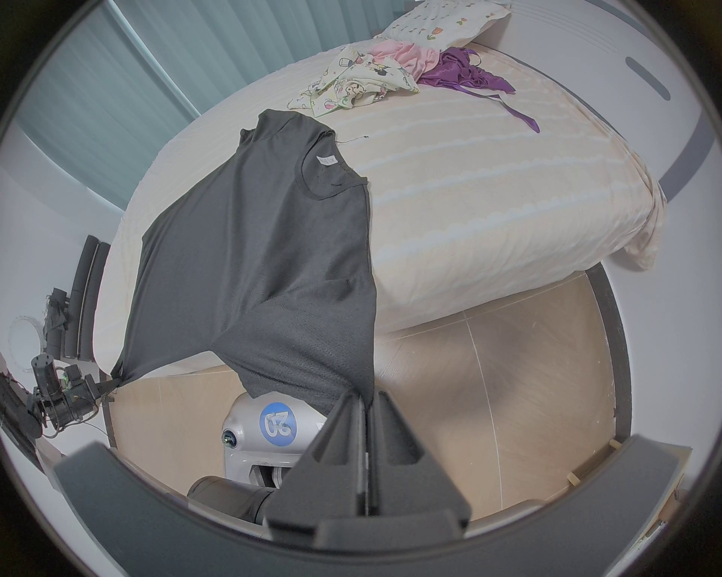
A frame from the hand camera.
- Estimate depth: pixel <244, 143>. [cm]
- 36.2cm
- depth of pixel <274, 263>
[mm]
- 234mm
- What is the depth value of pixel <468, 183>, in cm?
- 22.3cm
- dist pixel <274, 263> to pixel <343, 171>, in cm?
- 16.9cm
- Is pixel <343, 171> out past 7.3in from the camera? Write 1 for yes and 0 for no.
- 1
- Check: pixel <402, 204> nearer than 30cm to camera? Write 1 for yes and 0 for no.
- 1
